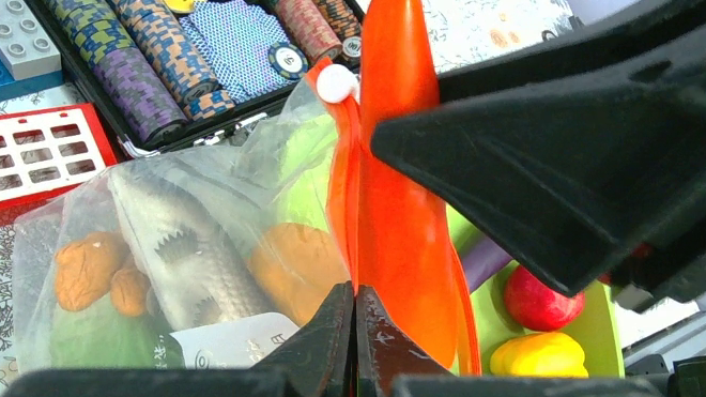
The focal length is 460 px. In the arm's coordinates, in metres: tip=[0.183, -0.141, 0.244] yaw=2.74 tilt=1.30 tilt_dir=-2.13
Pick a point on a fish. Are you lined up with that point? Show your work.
Fish: at (209, 292)
Spot straight below the gripper: (210, 361)
Offset right in the image ≈ -0.029 m
Offset up in the image ≈ 0.017 m
Image right, in the arm's axes = (cos(yaw), sin(yaw)) = (cos(2.74), sin(2.74)) = (-0.920, 0.391)
Image up, in the arm's axes = (-sin(yaw), cos(yaw)) = (-0.391, -0.920)
Move = offset right × image right + offset up × image up = -0.029 × (-0.920, 0.391) + 0.017 × (-0.391, -0.920) = (0.020, -0.027) m
Target = tip + move = (0.183, -0.141) + (0.020, -0.027) = (0.203, -0.168) m
Distance to move = √(0.020² + (-0.027)²) = 0.034 m
Lined up (within 0.02 m)? 0.034 ≥ 0.02, so no
